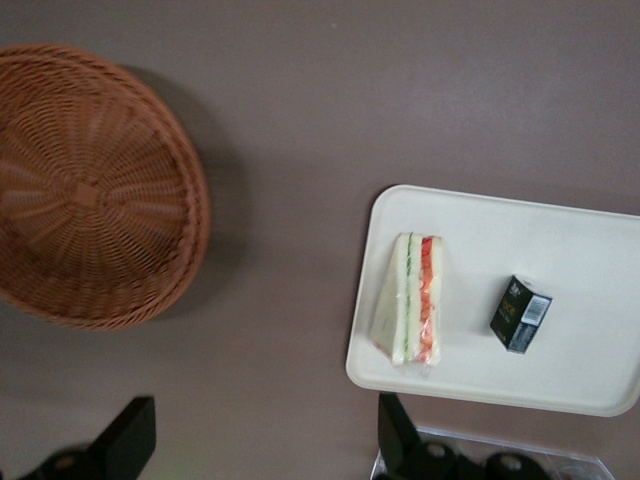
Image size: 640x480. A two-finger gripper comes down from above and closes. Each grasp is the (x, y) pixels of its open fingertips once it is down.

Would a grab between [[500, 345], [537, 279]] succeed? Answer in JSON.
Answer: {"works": true}

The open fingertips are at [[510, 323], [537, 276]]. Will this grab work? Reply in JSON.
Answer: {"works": false, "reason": "finger_hits_object"}

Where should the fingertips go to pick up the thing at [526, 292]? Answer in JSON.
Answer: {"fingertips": [[492, 299], [542, 327]]}

